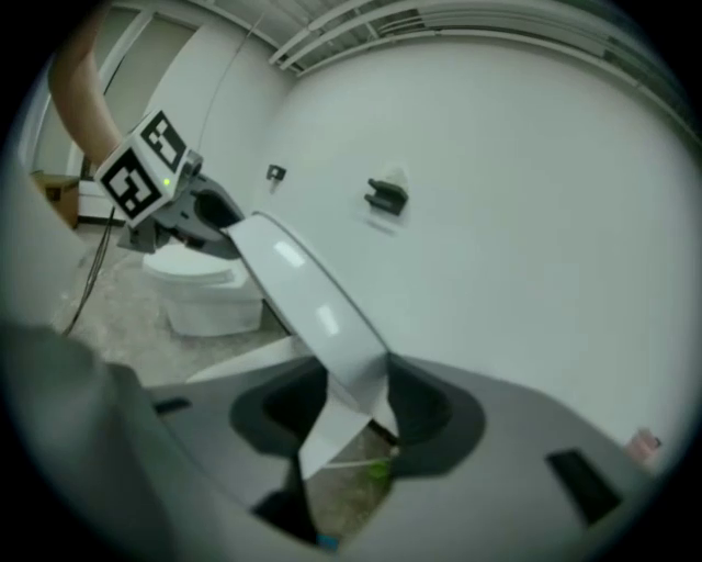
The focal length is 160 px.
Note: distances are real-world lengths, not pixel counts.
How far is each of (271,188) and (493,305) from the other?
6.044ft

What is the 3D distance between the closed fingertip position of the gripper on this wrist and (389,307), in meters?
0.631

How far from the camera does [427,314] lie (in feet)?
2.025

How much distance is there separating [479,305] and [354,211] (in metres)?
0.710

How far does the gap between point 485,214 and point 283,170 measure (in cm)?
149.8

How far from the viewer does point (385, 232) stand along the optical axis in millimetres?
727

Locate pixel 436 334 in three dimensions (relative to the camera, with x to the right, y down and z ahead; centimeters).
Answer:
(32.4, 23.3, 59.4)

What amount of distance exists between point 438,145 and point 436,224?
0.385 meters

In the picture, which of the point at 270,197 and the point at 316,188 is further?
the point at 270,197

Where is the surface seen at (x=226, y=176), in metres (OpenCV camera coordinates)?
(-1.662, -1.292, 1.635)

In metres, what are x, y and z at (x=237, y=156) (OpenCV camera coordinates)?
(-1.539, -1.570, 1.621)

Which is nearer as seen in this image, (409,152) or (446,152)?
(446,152)

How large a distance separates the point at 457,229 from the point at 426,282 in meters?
0.239

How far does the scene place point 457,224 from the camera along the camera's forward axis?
555 millimetres

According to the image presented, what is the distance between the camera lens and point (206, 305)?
699 mm

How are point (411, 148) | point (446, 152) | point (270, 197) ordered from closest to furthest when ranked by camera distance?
point (446, 152) → point (411, 148) → point (270, 197)

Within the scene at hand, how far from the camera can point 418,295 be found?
64.1cm

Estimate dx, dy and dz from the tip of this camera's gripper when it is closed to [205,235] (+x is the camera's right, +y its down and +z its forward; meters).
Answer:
(-0.159, -0.098, 0.038)

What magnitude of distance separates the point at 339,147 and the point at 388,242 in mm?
743

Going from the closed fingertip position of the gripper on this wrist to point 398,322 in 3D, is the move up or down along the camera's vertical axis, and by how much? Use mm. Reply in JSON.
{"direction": "down", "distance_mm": 149}

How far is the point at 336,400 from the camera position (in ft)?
1.340

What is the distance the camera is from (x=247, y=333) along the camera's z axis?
3.248ft

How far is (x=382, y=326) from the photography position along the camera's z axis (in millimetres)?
728

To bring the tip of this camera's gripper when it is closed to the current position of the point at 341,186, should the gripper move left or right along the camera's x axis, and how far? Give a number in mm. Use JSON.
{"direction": "left", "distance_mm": 65}

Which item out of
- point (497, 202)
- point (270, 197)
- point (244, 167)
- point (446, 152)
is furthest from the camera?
point (244, 167)

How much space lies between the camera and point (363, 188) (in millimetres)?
798

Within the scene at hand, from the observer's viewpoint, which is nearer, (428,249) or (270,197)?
(428,249)
